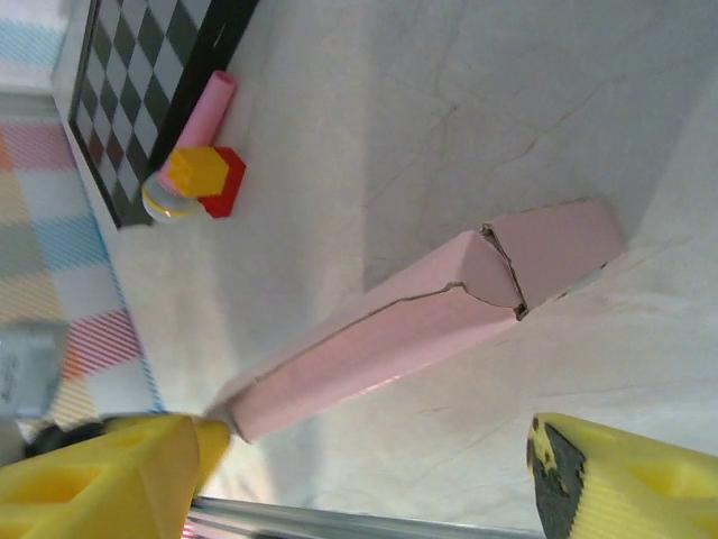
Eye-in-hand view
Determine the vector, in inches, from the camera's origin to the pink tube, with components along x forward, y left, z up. (16.2, 5.5, 5.6)
